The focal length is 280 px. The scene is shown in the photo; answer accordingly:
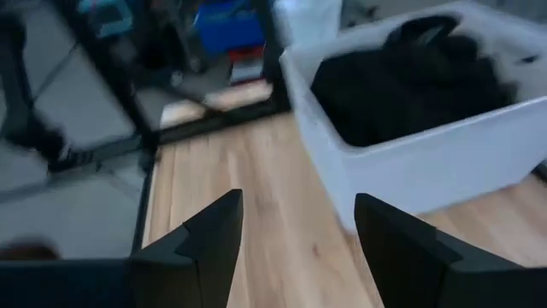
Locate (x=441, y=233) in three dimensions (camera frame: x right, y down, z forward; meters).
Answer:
(0.044, 0.020, 0.073)

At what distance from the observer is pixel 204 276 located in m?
0.064

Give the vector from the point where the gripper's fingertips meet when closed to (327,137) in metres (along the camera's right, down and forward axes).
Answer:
(0.058, -0.044, 0.257)

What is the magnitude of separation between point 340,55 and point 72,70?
12.207 feet

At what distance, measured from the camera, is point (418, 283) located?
68mm

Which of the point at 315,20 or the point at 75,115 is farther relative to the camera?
the point at 75,115

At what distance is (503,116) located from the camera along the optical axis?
0.334 m

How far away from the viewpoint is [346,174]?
1.185ft

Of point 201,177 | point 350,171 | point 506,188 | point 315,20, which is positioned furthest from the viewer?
point 315,20

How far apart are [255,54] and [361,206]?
2440 millimetres

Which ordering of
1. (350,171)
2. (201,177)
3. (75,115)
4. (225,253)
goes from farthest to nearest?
(75,115) > (201,177) > (350,171) > (225,253)

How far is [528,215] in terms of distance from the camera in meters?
0.441

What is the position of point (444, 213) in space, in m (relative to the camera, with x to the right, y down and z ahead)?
(0.286, 0.097, 0.467)

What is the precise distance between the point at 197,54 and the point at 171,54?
0.248 metres

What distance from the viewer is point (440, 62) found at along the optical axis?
407mm

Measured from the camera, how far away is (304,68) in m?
0.531

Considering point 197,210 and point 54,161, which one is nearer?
point 197,210

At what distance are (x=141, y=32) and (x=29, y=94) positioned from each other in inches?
88.33

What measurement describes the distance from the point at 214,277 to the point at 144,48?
3.035 metres

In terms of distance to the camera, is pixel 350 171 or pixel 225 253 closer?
pixel 225 253

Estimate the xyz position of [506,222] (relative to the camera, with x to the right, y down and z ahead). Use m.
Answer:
(0.369, 0.106, 0.439)

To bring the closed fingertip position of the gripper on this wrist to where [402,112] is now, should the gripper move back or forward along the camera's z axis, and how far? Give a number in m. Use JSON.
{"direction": "forward", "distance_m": 0.266}

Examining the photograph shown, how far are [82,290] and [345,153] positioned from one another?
0.317m

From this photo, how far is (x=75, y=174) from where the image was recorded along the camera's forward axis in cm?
73.0

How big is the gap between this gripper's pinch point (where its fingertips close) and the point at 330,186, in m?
0.384

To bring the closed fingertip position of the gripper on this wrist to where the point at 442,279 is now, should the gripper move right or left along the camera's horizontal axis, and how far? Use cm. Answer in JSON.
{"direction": "right", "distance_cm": 2.6}

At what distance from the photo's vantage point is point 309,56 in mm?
518
